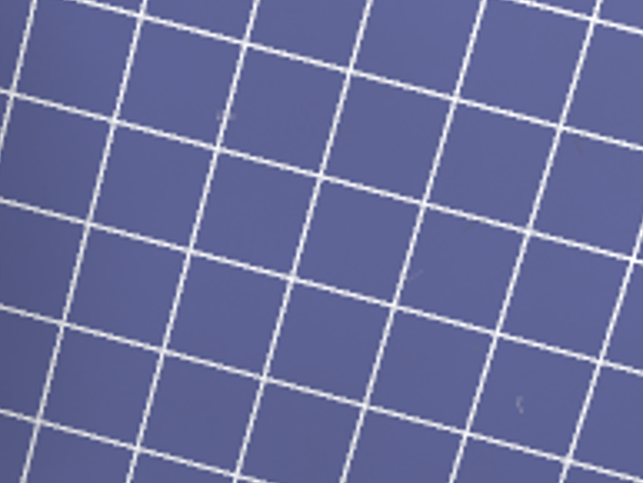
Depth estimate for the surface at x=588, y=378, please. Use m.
Its depth is about 0.245 meters.

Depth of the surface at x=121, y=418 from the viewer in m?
It's about 0.240 meters away.

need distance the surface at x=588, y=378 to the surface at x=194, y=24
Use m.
I get 0.103 meters.

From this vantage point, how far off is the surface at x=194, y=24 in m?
0.234 meters or so.

